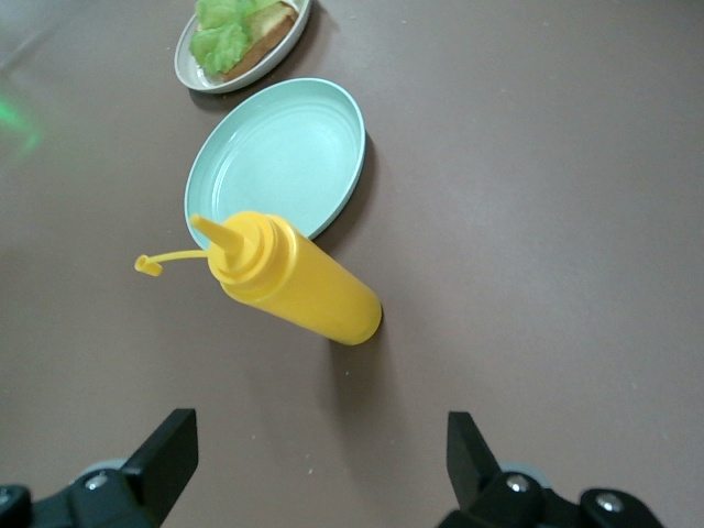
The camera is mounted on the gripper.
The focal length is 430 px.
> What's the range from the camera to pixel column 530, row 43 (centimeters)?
About 35.6 centimeters
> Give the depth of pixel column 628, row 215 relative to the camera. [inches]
About 10.9 inches
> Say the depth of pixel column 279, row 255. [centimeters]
About 19.5 centimeters
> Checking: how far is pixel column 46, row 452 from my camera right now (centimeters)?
About 41.5 centimeters
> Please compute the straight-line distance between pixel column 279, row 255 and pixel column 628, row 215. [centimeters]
About 23.0 centimeters
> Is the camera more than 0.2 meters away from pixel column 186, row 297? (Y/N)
Y
